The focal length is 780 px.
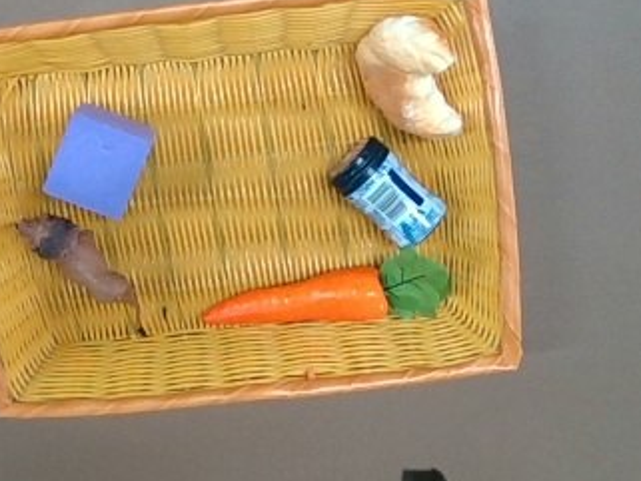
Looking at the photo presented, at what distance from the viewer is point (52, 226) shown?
0.531 m

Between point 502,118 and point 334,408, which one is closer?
point 502,118

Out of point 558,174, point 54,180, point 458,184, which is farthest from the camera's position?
point 558,174

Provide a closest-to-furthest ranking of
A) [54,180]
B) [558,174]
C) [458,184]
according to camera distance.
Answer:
1. [54,180]
2. [458,184]
3. [558,174]

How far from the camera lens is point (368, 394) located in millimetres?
645

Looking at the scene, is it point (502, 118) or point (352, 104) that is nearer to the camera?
point (502, 118)

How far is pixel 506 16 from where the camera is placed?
0.591m

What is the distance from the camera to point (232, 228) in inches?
23.66

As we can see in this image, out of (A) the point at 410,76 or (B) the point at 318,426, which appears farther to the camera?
(B) the point at 318,426

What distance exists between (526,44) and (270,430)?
36.4cm

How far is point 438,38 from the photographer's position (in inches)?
19.86

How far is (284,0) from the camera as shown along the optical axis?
51.0cm

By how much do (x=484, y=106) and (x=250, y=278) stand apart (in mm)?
217

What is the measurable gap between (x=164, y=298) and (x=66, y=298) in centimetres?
7.8

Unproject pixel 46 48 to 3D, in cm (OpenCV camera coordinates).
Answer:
(-19.1, -13.4, 51.7)

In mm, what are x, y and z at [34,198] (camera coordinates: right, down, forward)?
(-221, -32, 577)

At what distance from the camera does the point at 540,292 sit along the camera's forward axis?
639mm

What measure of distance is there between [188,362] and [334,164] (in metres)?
0.187

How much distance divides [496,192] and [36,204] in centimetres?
34.1

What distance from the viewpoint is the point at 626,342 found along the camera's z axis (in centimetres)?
65.5

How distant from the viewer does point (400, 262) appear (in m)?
0.587

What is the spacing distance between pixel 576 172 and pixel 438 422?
0.228 m

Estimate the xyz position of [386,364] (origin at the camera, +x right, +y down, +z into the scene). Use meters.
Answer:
(0.047, 0.090, 0.581)
